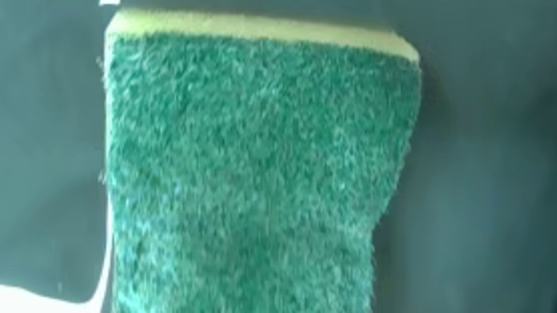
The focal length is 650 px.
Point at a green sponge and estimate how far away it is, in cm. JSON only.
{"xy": [259, 105], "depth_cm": 11.1}
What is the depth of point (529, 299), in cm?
15.0
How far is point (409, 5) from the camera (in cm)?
13.2
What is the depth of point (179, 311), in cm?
12.4
